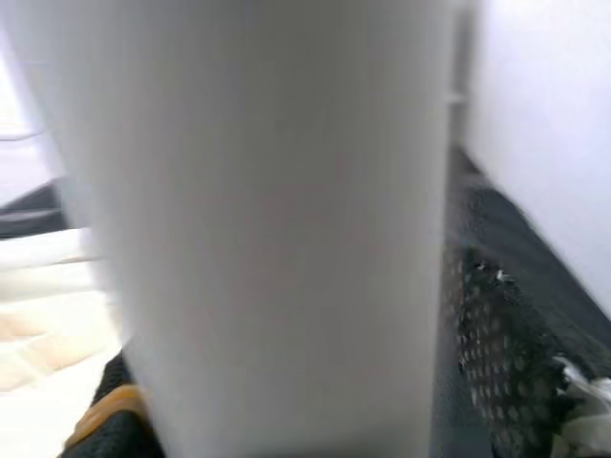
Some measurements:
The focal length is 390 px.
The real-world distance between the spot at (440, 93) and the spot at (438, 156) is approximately 0.8 centimeters.
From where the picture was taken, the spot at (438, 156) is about 5.1 centimeters away.
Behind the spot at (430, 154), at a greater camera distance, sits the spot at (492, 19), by 39.5 centimeters.
